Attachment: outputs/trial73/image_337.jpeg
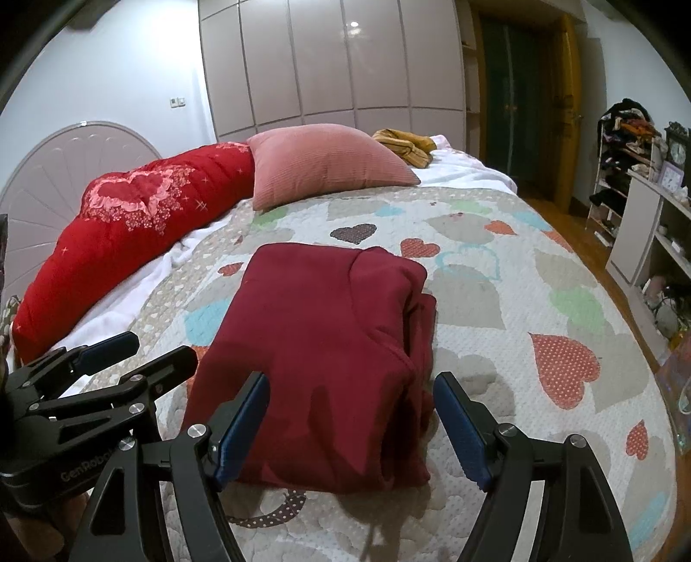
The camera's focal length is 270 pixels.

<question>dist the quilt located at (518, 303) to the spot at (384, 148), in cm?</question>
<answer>approx 53.0 centimetres</answer>
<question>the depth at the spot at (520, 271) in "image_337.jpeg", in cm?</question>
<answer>Roughly 31.4 centimetres.</answer>
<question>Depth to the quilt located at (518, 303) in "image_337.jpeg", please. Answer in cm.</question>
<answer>I'd estimate 27.1 centimetres.</answer>
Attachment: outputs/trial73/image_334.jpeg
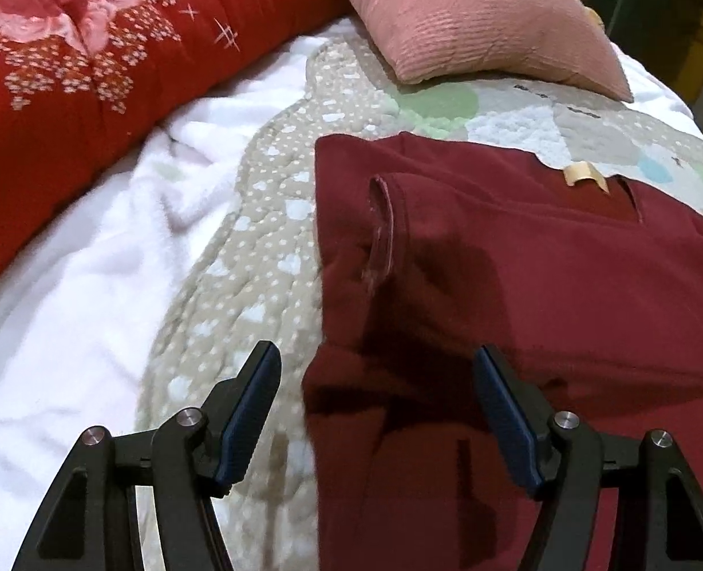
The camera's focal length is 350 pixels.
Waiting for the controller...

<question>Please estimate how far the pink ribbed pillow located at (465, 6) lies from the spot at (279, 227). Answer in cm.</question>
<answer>roughly 25.9 centimetres</answer>
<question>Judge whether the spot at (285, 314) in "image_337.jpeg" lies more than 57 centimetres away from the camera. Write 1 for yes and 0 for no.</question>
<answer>0</answer>
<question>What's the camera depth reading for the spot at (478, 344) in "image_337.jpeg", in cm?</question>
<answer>It's about 23.9 centimetres away.</answer>
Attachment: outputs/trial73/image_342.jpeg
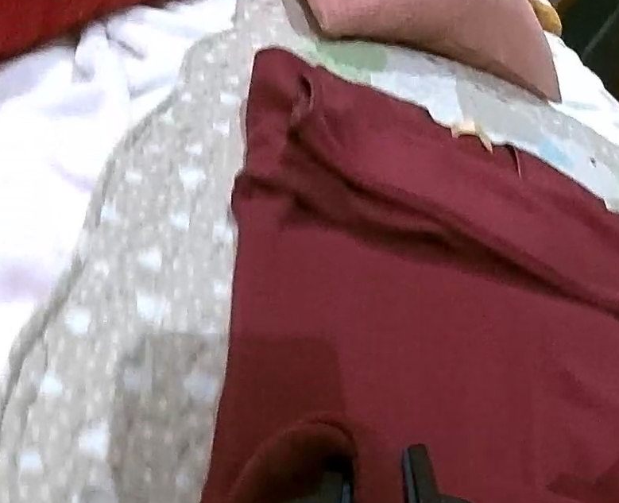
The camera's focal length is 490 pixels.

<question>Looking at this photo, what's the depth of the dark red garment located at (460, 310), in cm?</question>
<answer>The depth is 26.8 centimetres.</answer>
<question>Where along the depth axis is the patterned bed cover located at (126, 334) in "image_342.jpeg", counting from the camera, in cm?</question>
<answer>The patterned bed cover located at (126, 334) in "image_342.jpeg" sits about 20.0 centimetres away.</answer>
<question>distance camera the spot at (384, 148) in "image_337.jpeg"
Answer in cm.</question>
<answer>Roughly 59.7 centimetres from the viewpoint.</answer>
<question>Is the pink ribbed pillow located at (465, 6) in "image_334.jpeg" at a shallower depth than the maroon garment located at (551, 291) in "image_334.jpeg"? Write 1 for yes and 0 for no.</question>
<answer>0</answer>
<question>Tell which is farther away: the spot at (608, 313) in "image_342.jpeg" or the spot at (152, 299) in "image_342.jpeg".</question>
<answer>The spot at (608, 313) in "image_342.jpeg" is more distant.</answer>
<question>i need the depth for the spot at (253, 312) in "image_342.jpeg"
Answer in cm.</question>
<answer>Roughly 22.1 centimetres from the viewpoint.</answer>
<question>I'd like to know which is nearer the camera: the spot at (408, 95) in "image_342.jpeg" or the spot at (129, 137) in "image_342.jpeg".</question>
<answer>The spot at (129, 137) in "image_342.jpeg" is closer.</answer>
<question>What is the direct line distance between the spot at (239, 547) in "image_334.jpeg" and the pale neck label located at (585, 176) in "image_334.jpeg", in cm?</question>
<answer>I get 31.5 centimetres.</answer>
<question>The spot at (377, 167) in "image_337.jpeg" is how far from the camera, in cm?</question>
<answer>About 58.1 centimetres from the camera.</answer>
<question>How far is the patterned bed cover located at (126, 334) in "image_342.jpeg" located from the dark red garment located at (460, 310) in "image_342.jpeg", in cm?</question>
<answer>I'd say 17.9 centimetres.</answer>
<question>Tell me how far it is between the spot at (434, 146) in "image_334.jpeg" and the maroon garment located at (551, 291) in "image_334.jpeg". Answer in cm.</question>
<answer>Roughly 12.9 centimetres.</answer>
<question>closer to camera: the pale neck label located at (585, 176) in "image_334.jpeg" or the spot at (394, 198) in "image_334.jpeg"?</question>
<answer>It's the spot at (394, 198) in "image_334.jpeg".</answer>
